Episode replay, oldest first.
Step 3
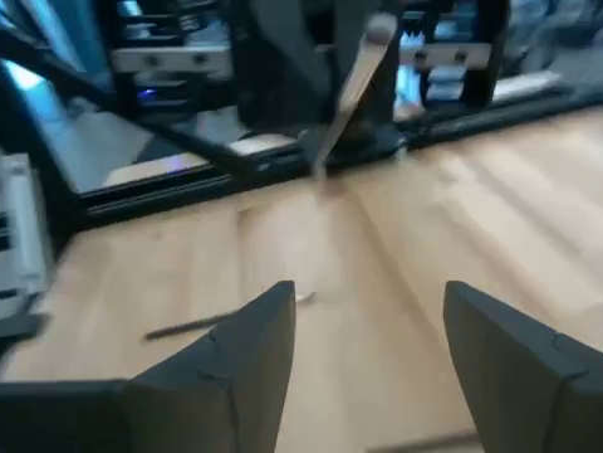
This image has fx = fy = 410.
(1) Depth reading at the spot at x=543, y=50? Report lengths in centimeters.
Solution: 241.6 cm.
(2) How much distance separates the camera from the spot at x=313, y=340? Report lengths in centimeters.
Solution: 30.1 cm.
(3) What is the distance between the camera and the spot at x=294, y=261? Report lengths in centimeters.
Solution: 38.5 cm.
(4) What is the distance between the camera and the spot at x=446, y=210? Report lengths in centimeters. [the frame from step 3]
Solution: 40.2 cm.
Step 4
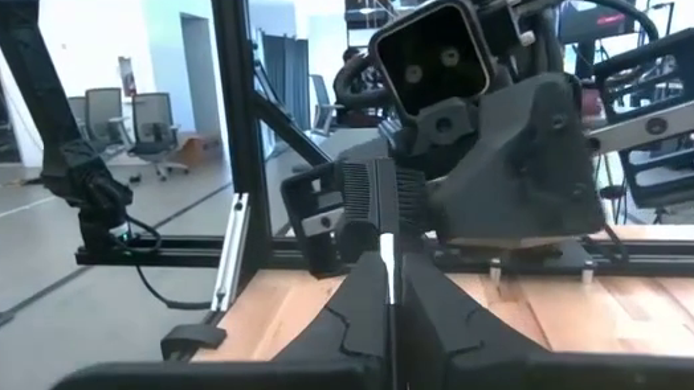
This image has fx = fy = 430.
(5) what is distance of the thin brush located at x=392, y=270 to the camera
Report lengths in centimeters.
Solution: 9.6 cm.
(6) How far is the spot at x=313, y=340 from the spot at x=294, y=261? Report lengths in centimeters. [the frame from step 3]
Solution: 10.0 cm.
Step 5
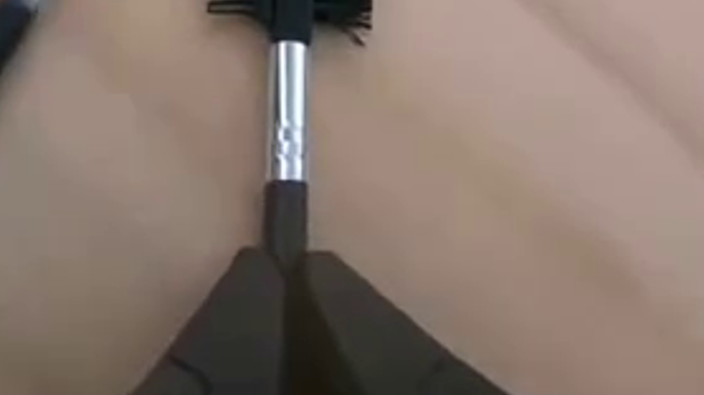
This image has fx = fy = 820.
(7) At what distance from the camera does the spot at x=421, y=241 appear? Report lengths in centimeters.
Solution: 12.0 cm.
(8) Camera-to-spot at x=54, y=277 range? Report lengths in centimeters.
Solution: 10.1 cm.
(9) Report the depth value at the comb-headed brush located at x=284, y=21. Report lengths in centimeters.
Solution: 11.1 cm.
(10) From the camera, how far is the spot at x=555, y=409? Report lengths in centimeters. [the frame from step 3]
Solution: 5.9 cm.
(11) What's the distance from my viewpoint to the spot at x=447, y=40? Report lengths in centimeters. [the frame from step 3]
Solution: 19.0 cm.
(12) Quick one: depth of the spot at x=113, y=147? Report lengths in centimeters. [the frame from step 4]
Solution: 444.9 cm.
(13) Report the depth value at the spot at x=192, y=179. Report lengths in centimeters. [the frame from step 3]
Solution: 54.7 cm.
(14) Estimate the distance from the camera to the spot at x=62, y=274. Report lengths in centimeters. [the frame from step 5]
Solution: 10.1 cm.
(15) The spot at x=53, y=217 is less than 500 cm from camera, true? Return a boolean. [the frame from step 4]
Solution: True
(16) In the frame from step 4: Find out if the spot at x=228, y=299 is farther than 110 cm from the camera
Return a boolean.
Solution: False
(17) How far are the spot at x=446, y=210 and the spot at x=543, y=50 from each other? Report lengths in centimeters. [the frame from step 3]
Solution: 265.6 cm.
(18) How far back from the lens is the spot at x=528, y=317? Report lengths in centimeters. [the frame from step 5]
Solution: 12.4 cm.
